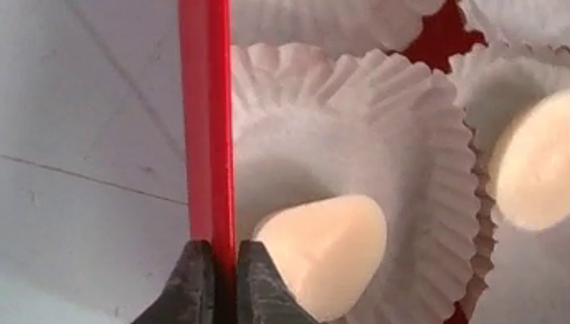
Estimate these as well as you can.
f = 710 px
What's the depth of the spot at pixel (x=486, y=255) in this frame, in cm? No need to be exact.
18 cm
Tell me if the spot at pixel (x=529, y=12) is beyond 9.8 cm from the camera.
yes
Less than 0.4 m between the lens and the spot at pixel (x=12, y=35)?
yes
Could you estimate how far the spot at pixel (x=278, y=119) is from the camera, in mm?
166 mm
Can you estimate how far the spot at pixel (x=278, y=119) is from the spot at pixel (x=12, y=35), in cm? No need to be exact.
7 cm
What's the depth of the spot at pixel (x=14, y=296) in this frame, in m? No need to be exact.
0.18 m
